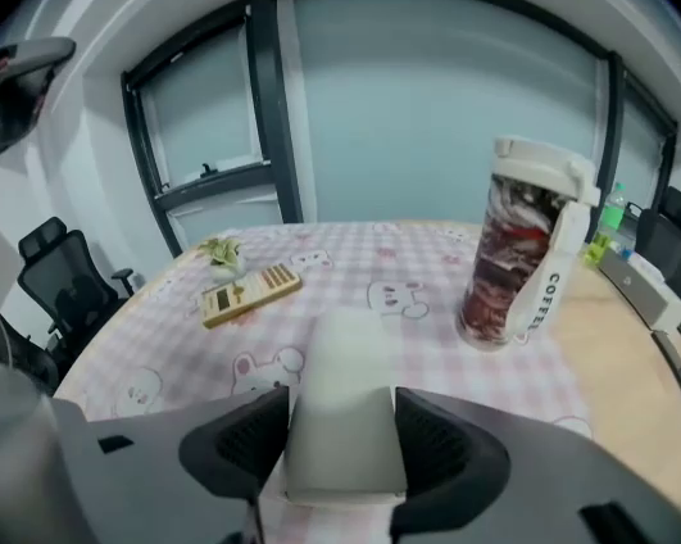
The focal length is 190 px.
Prompt: How far does the camera sit from pixel column 177, row 200? [inches] Round it. Just the number.
Response: 37

Prompt: Estimate how far from the lens the lidded coffee tumbler seen at column 523, row 246 is. [inches] Round it. Just the number.
Response: 4

Prompt: ok so pixel column 352, row 225 and pixel column 230, row 362, which one is further away from the camera in this shot
Response: pixel column 352, row 225

Prompt: Is it more than 42 in from the camera to pixel column 308, row 128?
Response: No

Prompt: I need to know: is pixel column 314, row 137 nearer the camera than pixel column 479, row 297 is?
Response: No

Prompt: i need the depth for pixel column 285, row 289
[inches] Round it. Just the number.
Response: 11

Prompt: Using depth, how far is the lidded coffee tumbler seen at column 523, row 246 from pixel column 314, row 137? [inches] Round it. Just the number.
Response: 36

Prompt: Checking: how far is pixel column 230, row 362 from pixel column 177, row 200? [inches] Round it. Just the number.
Response: 49

